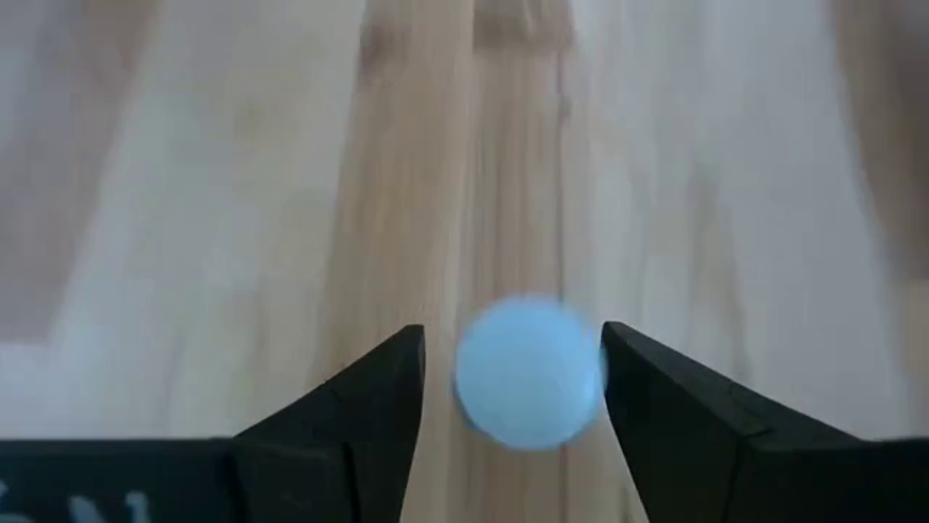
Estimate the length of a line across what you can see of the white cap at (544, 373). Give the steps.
True size ≈ 2.6 cm
Endpoints: (455, 373), (603, 373)
Apparent size = 603 - 455 = 148 px
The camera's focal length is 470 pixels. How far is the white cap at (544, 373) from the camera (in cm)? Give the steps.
Depth = focal length · true size / apparent size = 470 · 2.6 / 148 = 8.3 cm
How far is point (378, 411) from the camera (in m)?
0.07
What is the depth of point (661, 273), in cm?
14.8
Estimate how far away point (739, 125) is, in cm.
16.2
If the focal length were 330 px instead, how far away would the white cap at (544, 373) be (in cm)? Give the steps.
Depth = focal length · true size / apparent size = 330 · 2.6 / 148 = 5.8 cm
